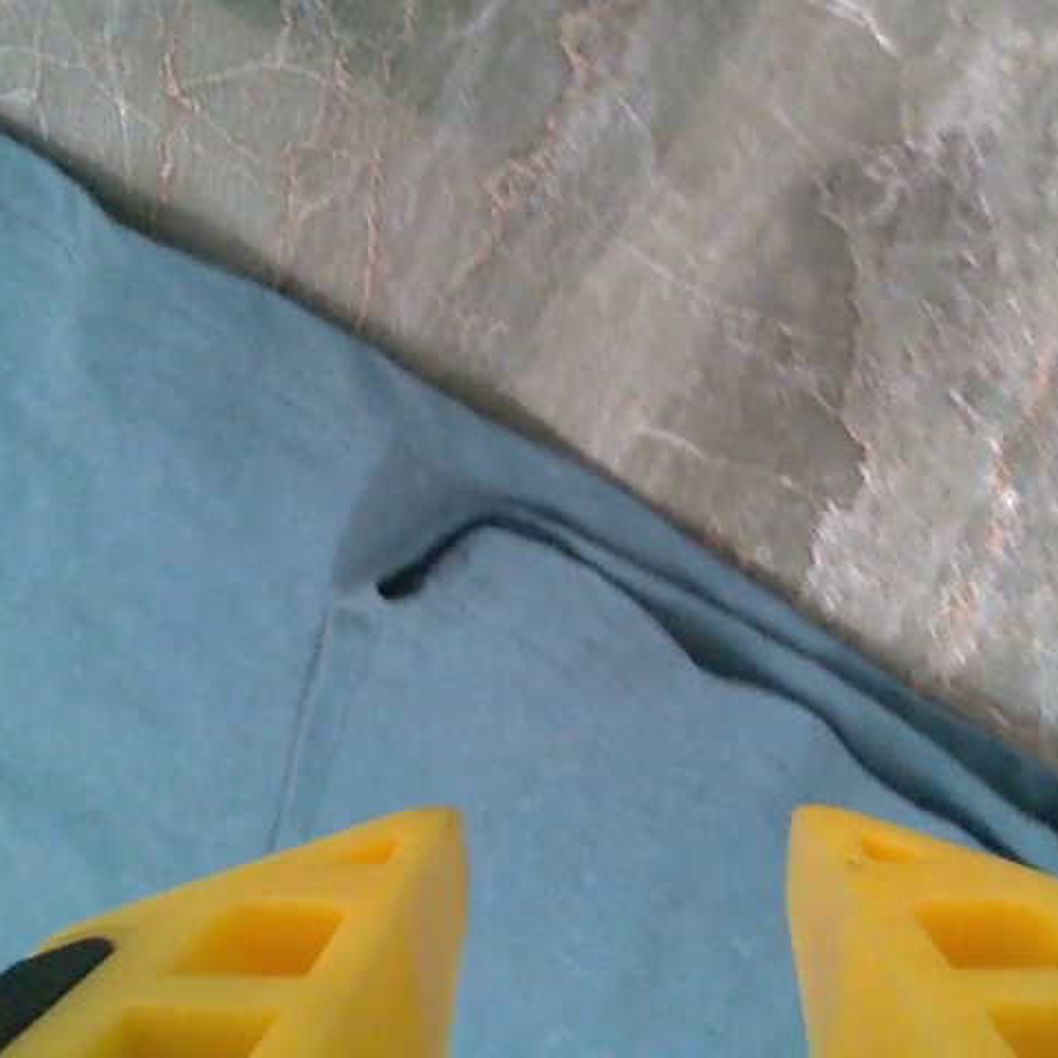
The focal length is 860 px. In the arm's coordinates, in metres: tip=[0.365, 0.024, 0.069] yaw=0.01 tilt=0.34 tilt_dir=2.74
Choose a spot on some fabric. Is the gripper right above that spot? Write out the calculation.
Fabric: at (250, 600)
Going straight down, the gripper lands at: (724, 642)
Gap right in the image ≈ -0.093 m
Gap up in the image ≈ -0.004 m
Image right, in the arm's axes = (cos(yaw), sin(yaw)) = (cos(0.01), sin(0.01)) = (1.000, 0.010)
Image up, in the arm's axes = (-sin(yaw), cos(yaw)) = (-0.010, 1.000)
Move = gap right × image right + gap up × image up = -0.093 × (1.000, 0.010) + (-0.004) × (-0.010, 1.000) = (-0.093, -0.005) m
New position = tip + move = (0.365, 0.024) + (-0.093, -0.005) = (0.272, 0.019) m
Length of the move = √((-0.093)² + (-0.005)²) = 0.093 m
Lined up (within 0.02 m)? 0.093 ≥ 0.02, so no
